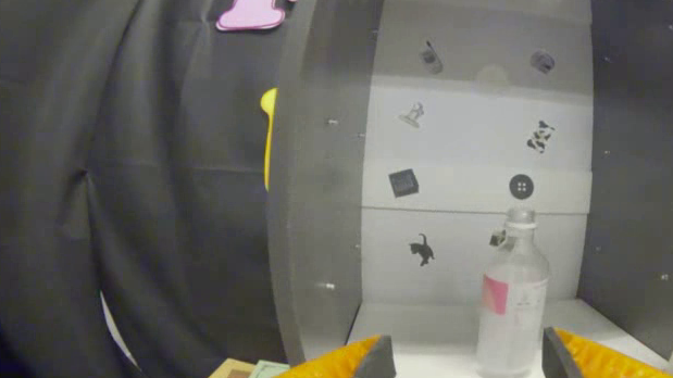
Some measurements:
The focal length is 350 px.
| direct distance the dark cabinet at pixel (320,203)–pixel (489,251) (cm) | 31.7 |
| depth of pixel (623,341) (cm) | 28.2 |
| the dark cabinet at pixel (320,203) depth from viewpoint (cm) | 28.9 |
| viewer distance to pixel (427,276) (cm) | 50.1 |
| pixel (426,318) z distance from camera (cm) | 45.6 |
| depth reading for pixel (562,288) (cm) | 45.6 |
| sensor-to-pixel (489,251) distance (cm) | 47.6 |
